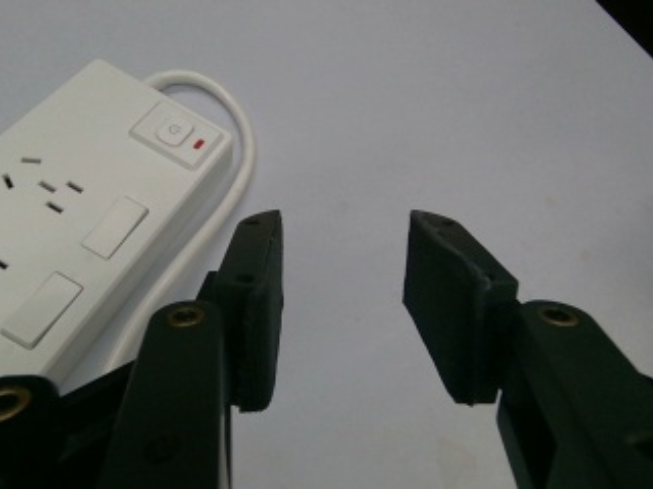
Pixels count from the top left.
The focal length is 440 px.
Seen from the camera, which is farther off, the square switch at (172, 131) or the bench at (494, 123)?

The bench.

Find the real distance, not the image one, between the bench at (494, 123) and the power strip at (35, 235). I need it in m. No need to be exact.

About 0.30 m.

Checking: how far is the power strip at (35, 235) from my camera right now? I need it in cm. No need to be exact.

About 18 cm.

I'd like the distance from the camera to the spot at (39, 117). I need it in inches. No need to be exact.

About 8 in.

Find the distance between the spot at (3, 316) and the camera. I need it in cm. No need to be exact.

About 16 cm.

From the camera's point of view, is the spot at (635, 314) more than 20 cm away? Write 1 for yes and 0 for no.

1

